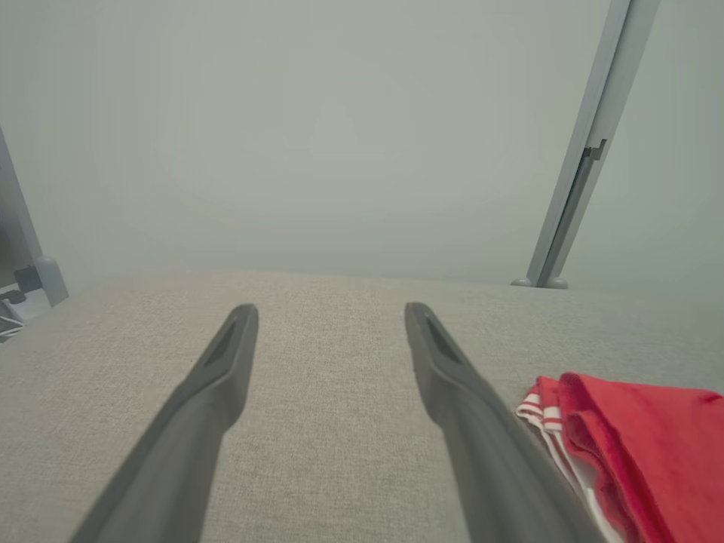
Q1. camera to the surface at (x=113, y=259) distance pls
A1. ~70.1 centimetres.

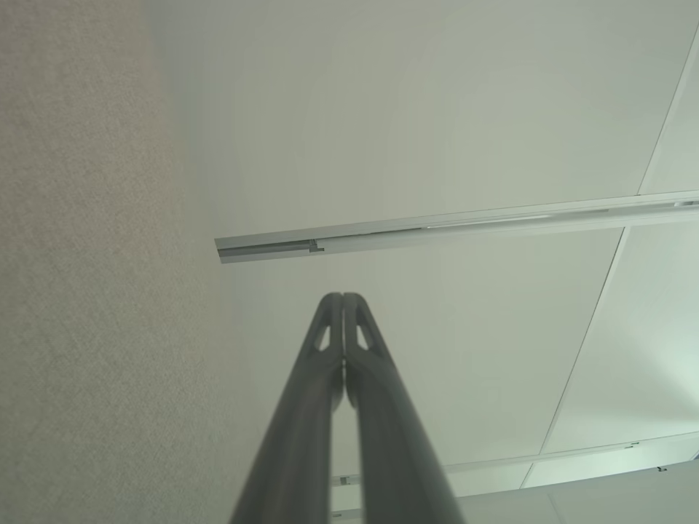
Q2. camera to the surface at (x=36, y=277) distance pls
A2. ~16.7 centimetres.

